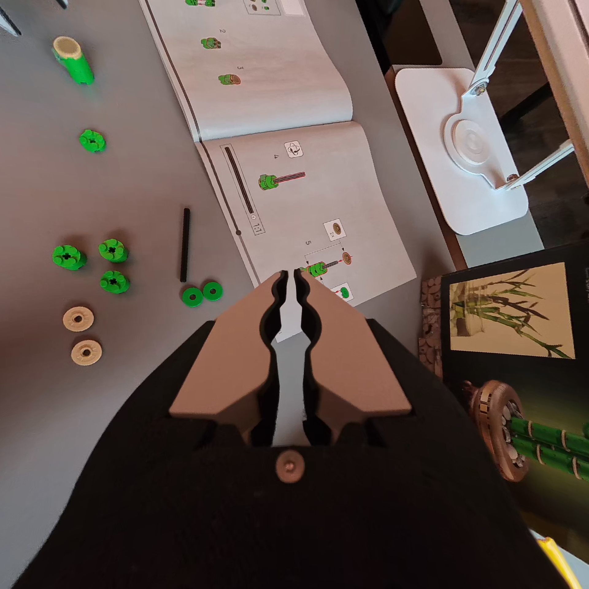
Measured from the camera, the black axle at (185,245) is 20.4 centimetres away.
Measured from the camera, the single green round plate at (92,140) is 19.7 centimetres away.
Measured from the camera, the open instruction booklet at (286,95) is 24.7 centimetres away.
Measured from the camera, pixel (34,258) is 17.6 centimetres away.
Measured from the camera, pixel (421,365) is 7.7 centimetres away.
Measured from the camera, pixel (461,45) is 36.5 centimetres away.
